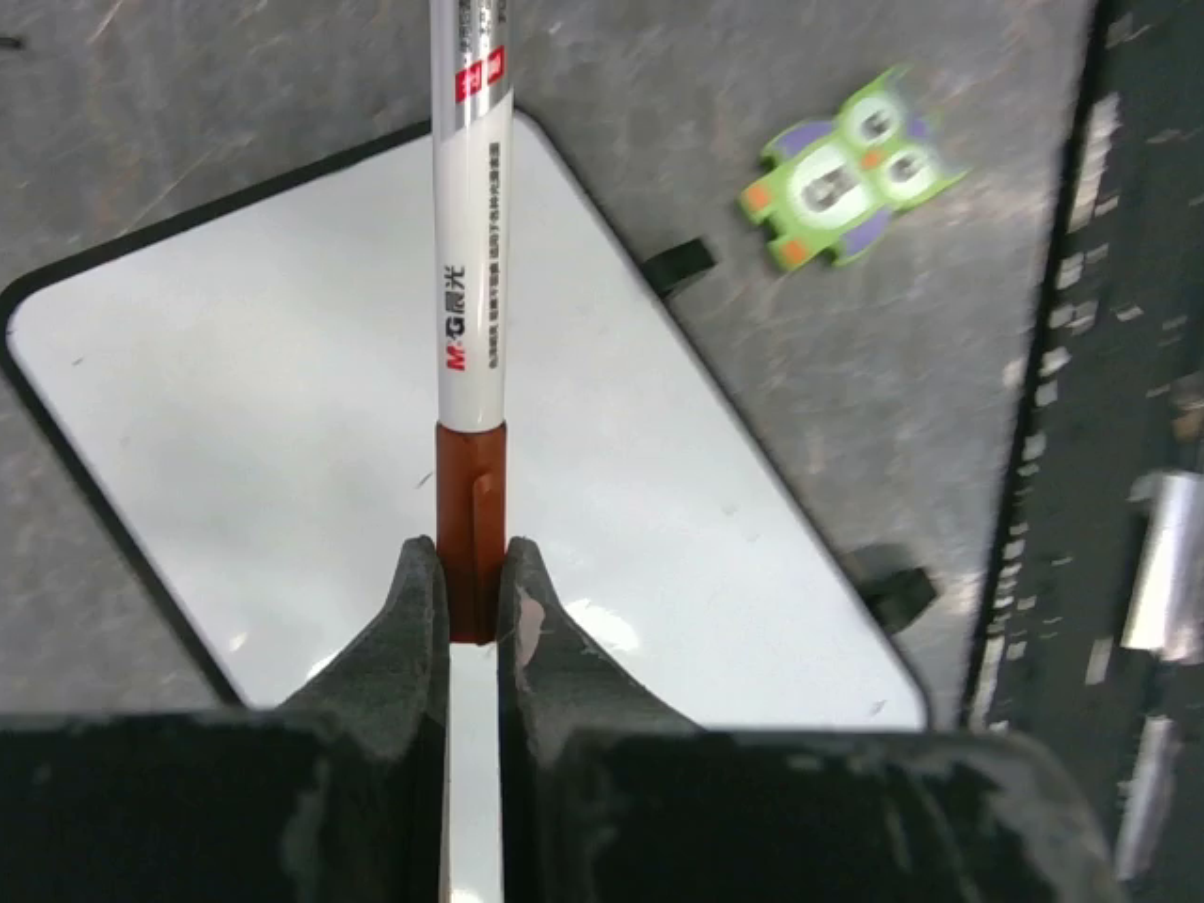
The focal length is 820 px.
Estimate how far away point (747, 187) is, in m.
0.306
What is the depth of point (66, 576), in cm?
41.8
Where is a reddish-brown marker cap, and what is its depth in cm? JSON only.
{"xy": [469, 452], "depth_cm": 11.9}
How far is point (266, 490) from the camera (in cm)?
23.3
